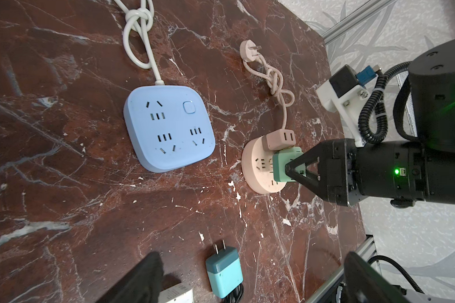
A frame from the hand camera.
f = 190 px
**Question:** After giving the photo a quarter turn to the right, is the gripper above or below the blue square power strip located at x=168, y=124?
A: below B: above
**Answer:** A: below

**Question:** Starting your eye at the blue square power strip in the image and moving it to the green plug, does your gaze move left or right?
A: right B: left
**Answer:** A: right

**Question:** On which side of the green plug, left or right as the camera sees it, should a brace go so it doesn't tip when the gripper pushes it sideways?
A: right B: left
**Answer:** A: right

